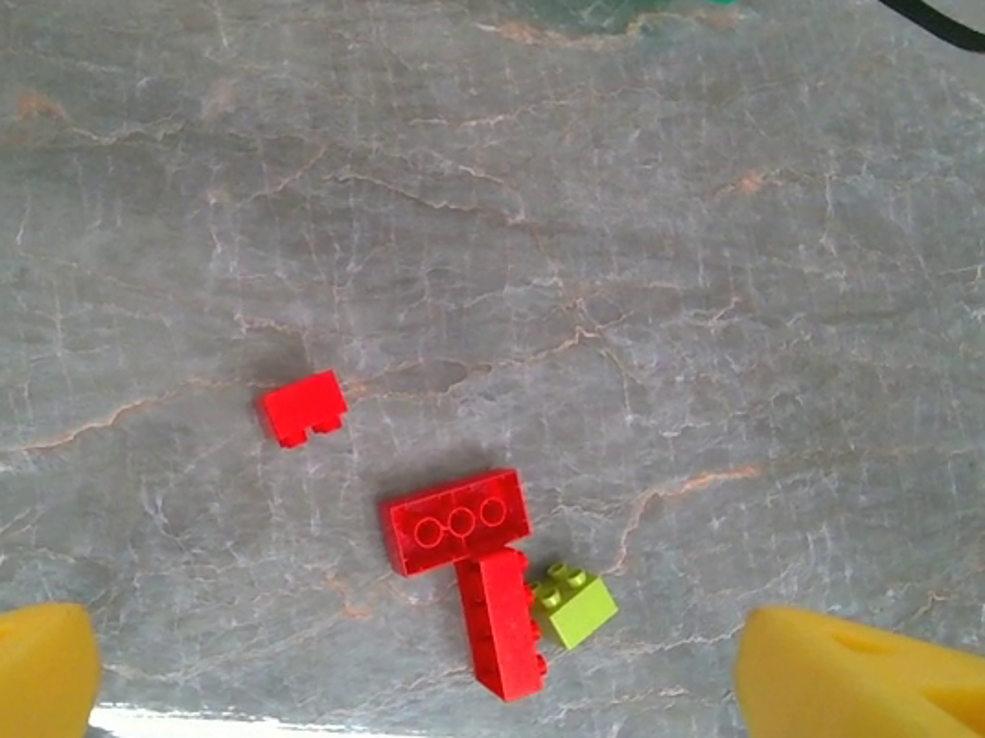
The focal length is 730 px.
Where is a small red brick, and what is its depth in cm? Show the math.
Pixel: (304, 409)
Endpoints: (264, 426), (343, 395)
Size in pixels = √((343 − 264)² + (426 − 395)²) = 85 px
Real size ≈ 3.5 cm
Depth = focal length × real size ÷ size in pixels = 730 × 3.5 ÷ 85 = 30.1 cm
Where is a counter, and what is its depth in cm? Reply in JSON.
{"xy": [654, 205], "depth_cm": 40.2}
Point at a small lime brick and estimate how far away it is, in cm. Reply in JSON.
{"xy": [573, 604], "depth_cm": 32.8}
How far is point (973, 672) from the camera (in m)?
0.07
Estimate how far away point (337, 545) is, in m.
0.33
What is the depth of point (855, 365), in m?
0.44
